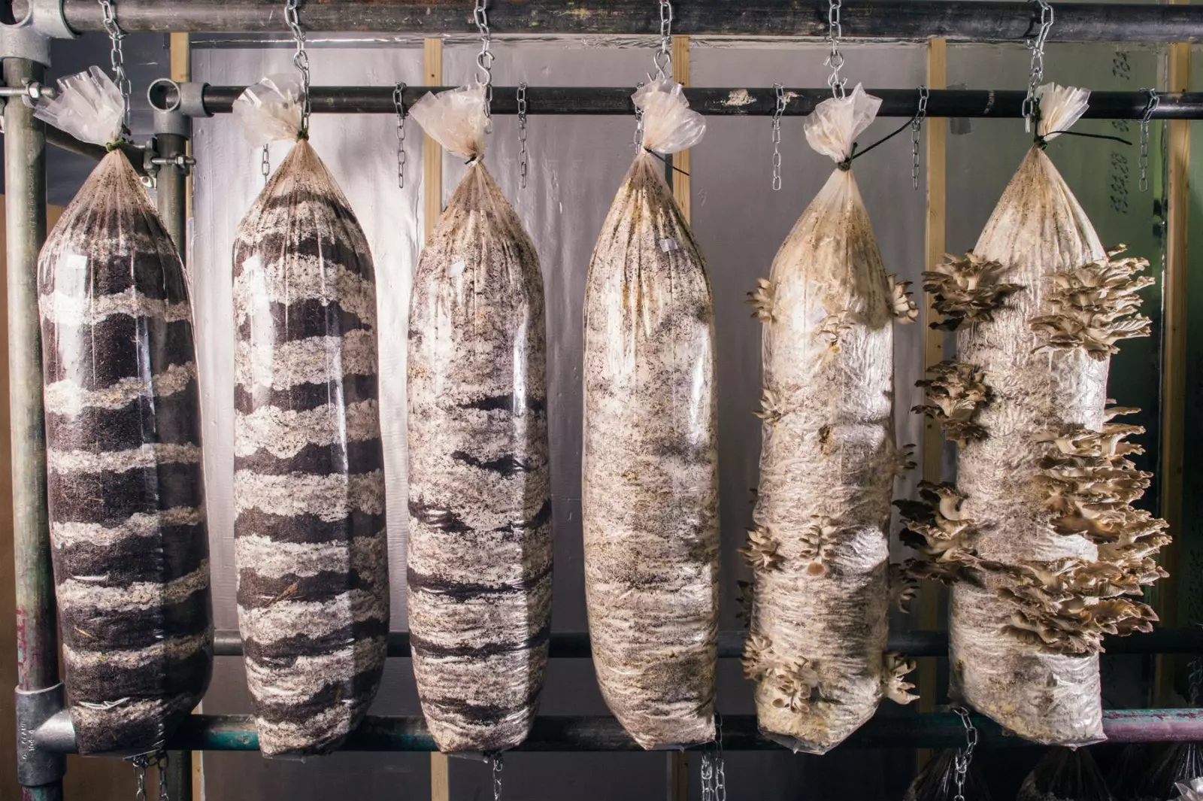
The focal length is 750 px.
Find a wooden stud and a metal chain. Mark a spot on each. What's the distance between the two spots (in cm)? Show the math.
Wooden stud: at (428, 224), depth ≈ 138.1 cm
Metal chain: at (777, 135), depth ≈ 92.6 cm
Gap in the image plane ≈ 53.2 cm
Depth gap = 138.1 - 92.6 = 45.5 cm
Straight-line distance = sqrt(gap in the image plane^2 + depth gap^2) = sqrt(53.2^2 + 45.5^2) = 70.0 cm
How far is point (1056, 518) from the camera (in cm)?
79.5
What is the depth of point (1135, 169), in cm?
141.1
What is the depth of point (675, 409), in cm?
77.1
